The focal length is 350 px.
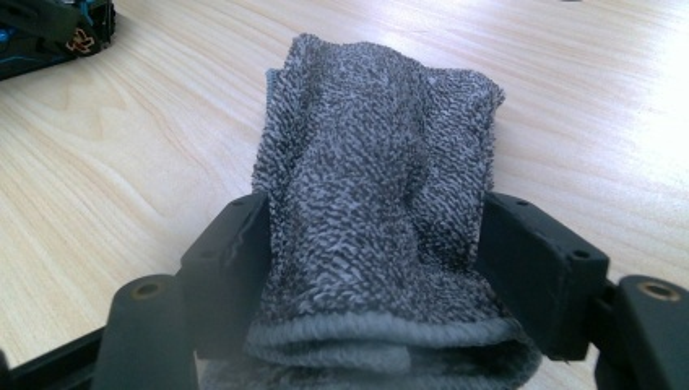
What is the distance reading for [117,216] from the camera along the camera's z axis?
0.521 ft

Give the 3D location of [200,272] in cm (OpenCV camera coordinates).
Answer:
(-2.6, 1.4, 6.5)

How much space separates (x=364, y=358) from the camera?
0.07 meters

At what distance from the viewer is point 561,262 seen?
0.214 feet

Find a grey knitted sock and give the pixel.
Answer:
[382, 147]

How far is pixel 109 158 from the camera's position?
0.589 ft

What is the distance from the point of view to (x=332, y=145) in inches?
3.69

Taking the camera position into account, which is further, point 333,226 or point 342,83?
point 342,83

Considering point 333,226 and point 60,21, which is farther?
point 60,21

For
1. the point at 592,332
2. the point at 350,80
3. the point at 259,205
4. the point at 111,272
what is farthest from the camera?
the point at 111,272

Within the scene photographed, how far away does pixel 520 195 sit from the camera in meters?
0.15

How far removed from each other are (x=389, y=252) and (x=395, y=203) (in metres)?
0.02

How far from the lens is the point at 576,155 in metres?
0.16

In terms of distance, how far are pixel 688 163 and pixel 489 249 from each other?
133 mm

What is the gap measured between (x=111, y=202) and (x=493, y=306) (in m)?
0.17

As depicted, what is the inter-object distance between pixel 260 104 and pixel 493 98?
11.9cm

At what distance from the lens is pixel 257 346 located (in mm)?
77

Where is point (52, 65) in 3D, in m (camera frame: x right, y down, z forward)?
(-0.191, -0.085, 0.230)
